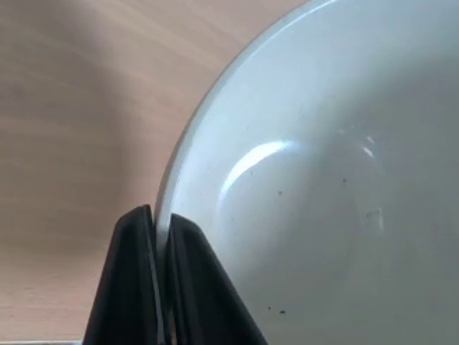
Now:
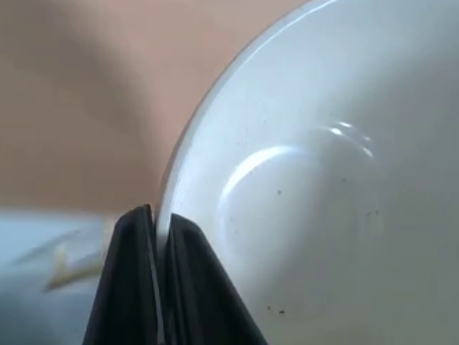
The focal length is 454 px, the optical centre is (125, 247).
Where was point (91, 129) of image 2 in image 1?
[11, 252]
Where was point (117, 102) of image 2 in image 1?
[47, 215]
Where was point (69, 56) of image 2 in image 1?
out of view
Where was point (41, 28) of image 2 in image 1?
out of view
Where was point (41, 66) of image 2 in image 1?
out of view
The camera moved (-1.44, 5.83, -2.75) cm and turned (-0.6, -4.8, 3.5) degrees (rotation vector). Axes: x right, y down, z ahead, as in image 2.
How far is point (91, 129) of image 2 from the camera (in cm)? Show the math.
Match in image 1: (11, 252)
Lens distortion: small
Corrected for the turn = (11, 252) rotated by (0.6, 4.8, -3.5) degrees = (51, 253)
Disparity in y = 253 - 129 = 124 px
Pixels from centre = 253 - 247 = 6 px
Depth = (focal length * move down - pixels from centre * move ahead) / disparity = (454 * 5.83 - 6 * (-2.75)) / 124 = (2646.82 - (-16.5)) / 124 = 2663.32 / 124 = 21.5 cm
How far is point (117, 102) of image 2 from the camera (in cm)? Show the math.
Match in image 1: (47, 215)
Lens distortion: small
Corrected for the turn = (47, 215) rotated by (0.6, 4.8, -3.5) degrees = (84, 214)
Disparity in y = 214 - 102 = 112 px
Pixels from centre = 214 - 247 = -33 px
Depth = (focal length * move down - pixels from centre * move ahead) / disparity = (454 * 5.83 - (-33) * (-2.75)) / 112 = (2646.82 - 90.75) / 112 = 2556.07 / 112 = 22.8 cm
